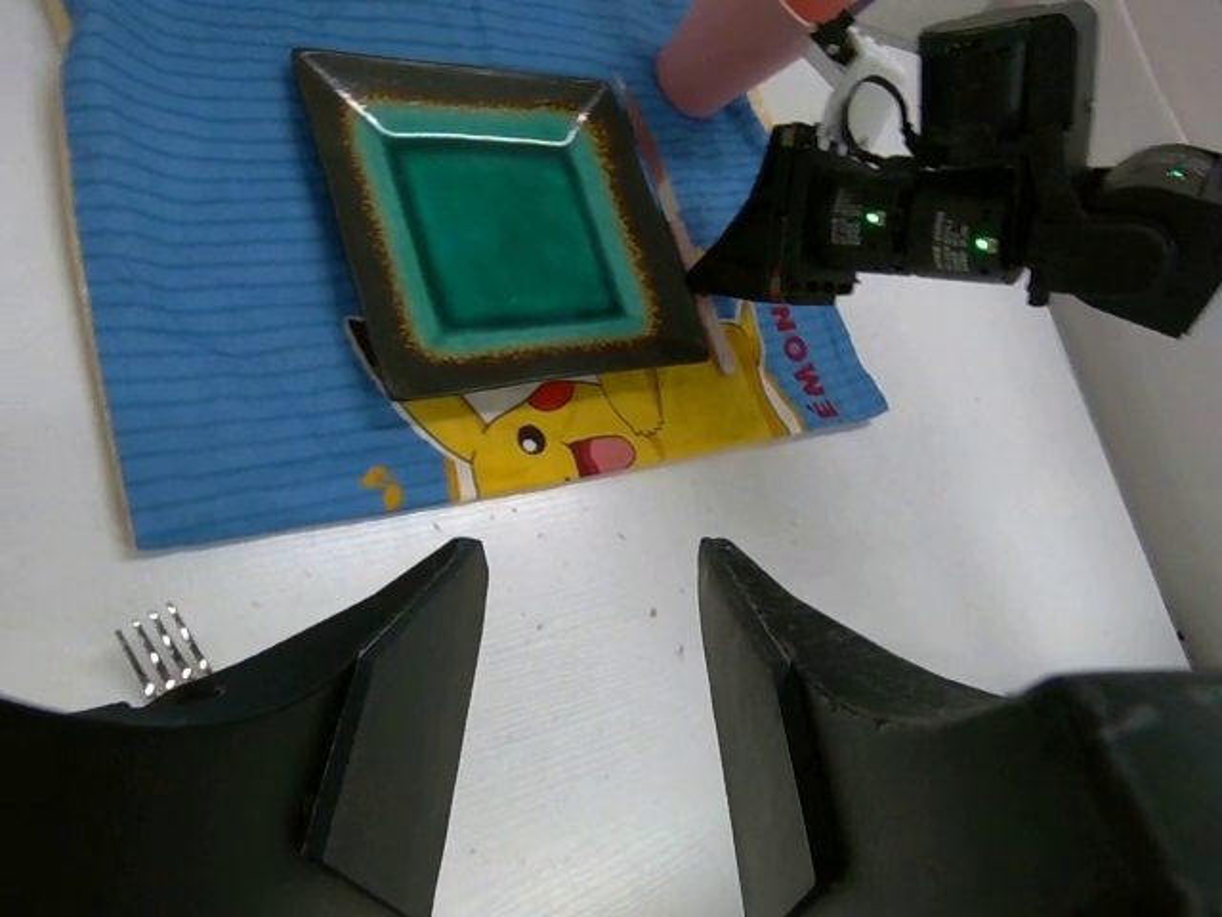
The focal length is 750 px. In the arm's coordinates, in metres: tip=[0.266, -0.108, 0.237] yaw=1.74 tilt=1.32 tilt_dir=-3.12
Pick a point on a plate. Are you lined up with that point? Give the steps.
Plate: pixel (516, 258)
Spot straight below the gripper: (359, 675)
Gap right in the picture: about 0.058 m
Gap up in the picture: about 0.236 m
Picture right, in the arm's axes = (cos(yaw), sin(yaw)) = (cos(1.74), sin(1.74)) = (-0.168, 0.986)
Picture up, in the arm's axes = (-sin(yaw), cos(yaw)) = (-0.986, -0.168)
Move = gap right * picture right + gap up * picture up = 0.058 * (-0.168, 0.986) + 0.236 * (-0.986, -0.168) = (-0.242, 0.018) m
Target = tip + move = (0.266, -0.108) + (-0.242, 0.018) = (0.024, -0.090) m
Length of the move = sqrt((-0.242)^2 + 0.018^2) = 0.243 m
Lined up (within 0.02 m)? 0.243 >= 0.02, so no
